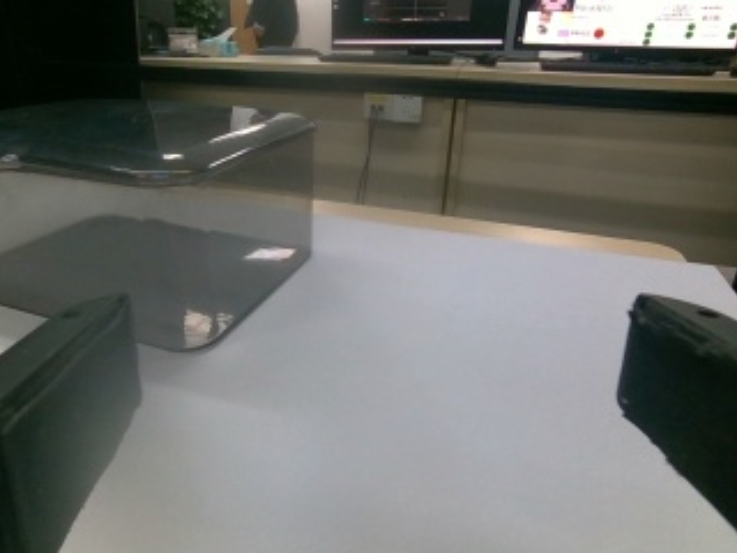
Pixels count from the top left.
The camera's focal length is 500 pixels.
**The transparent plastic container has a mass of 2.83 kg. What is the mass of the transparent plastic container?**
The transparent plastic container has a mass of 2.83 kg.

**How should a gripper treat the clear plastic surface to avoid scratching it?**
Grip gently, without scraping.

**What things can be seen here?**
There is a see-through grey plastic box on a white-topped table, two dark gripper fingers, monitors on a desk behind, a wall socket with a cable, a tissue box, a plant and part of a person.

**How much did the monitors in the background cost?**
I can't tell what the monitors cost from a photo.

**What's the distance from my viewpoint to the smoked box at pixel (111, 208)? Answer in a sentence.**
The smoked box at pixel (111, 208) lies at roughly 236 mm from the camera.

